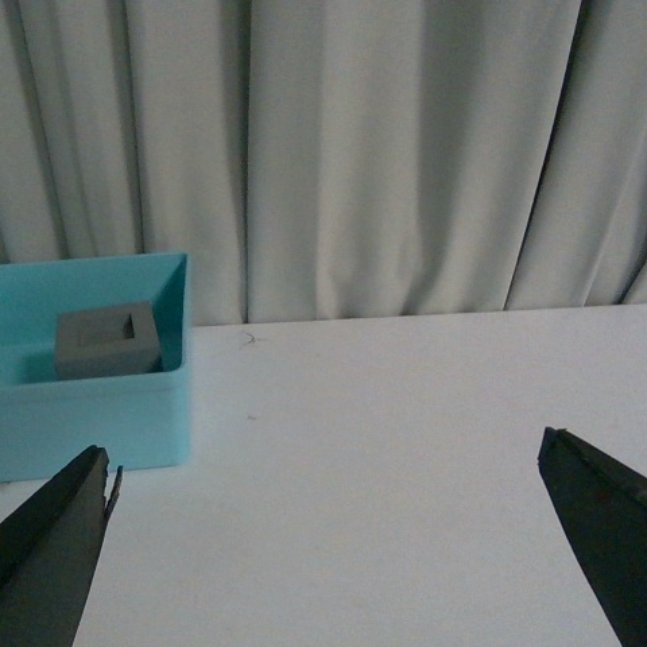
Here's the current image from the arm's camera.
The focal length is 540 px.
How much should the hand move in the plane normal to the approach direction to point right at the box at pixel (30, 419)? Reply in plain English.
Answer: Move the gripper 183 mm to the left and 192 mm down.
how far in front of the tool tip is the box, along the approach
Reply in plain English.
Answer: 240 mm forward.
